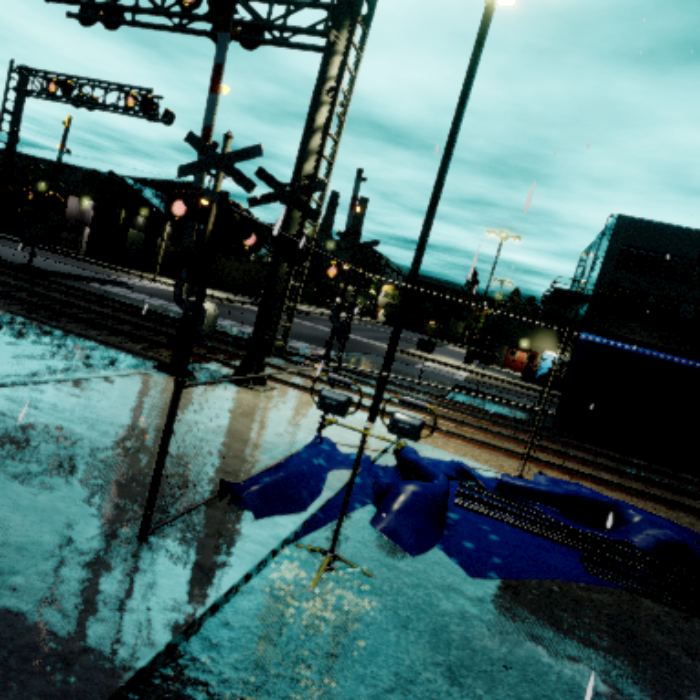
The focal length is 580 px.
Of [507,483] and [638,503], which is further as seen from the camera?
[638,503]

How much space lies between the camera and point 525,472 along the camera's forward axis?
1290cm

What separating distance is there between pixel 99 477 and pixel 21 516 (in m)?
1.26

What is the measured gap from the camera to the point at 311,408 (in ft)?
42.4

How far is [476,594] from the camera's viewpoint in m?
6.28

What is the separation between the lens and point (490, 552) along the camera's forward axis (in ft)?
24.5

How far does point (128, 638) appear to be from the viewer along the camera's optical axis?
3.70m

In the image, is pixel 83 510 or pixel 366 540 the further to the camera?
pixel 366 540

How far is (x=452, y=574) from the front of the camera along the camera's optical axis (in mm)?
6619

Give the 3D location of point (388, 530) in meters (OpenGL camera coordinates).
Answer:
(0.43, -2.19, -7.00)

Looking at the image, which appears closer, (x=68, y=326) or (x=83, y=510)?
(x=83, y=510)

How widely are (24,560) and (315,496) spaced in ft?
12.3

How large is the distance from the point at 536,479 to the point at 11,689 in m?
9.75

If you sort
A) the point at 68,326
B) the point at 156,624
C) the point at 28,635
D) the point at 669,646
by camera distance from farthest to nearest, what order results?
the point at 68,326
the point at 669,646
the point at 156,624
the point at 28,635

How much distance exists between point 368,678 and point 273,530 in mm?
2039

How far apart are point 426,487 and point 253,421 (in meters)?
3.76

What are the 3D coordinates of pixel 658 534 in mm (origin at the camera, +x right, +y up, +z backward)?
(4623, -2821, -9151)

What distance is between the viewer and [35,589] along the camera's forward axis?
3898mm

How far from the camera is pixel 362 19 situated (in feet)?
43.3

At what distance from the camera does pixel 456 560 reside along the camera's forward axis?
22.8ft

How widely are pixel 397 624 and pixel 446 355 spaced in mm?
48800

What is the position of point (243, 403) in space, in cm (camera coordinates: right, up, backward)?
(-216, -109, -1156)

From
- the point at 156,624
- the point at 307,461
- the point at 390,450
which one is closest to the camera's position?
the point at 156,624
